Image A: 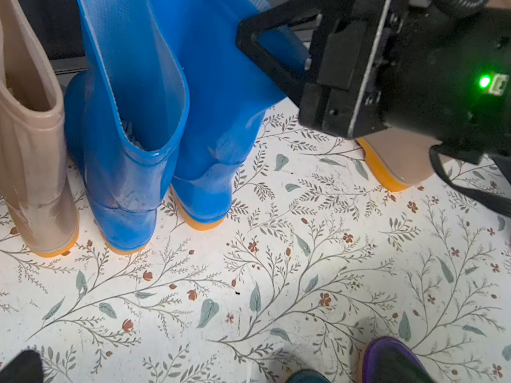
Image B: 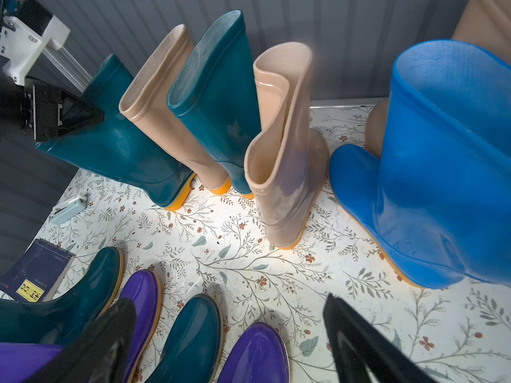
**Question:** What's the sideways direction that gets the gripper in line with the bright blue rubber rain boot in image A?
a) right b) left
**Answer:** b) left

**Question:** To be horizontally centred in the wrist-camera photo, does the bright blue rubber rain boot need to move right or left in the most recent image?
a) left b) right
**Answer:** a) left

